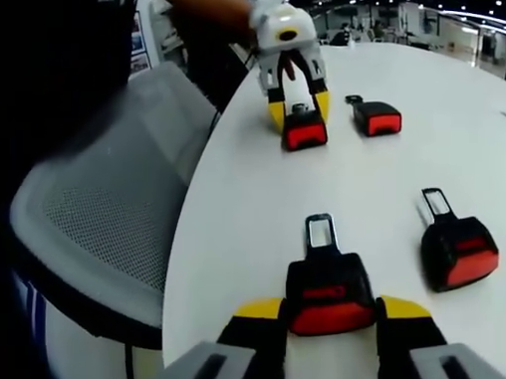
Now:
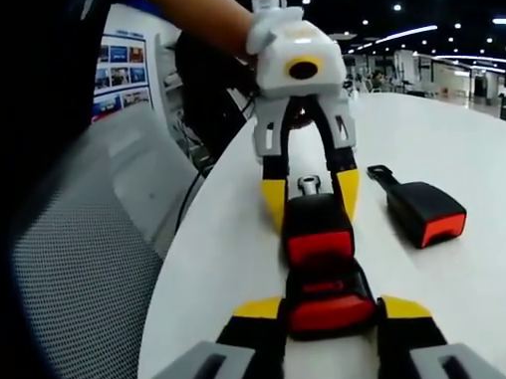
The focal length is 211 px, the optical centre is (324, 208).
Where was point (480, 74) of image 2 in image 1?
[489, 33]
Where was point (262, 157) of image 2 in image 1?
[267, 90]
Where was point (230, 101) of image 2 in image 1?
[233, 55]
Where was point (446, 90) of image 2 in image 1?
[453, 44]
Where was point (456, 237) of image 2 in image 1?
[396, 133]
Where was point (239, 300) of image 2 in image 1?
[254, 167]
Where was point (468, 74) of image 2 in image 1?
[476, 32]
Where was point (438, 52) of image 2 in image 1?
[445, 7]
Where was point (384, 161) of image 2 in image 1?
[361, 93]
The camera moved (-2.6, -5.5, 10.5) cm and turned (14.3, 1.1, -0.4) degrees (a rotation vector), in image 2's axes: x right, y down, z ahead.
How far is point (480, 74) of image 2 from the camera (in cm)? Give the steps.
In image 1: (489, 33)
Lens distortion: too large to triangulate
Depth ≈ 368.6 cm
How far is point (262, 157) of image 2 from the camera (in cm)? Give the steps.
In image 1: (267, 90)
Lens distortion: too large to triangulate
Depth ≈ 18.1 cm
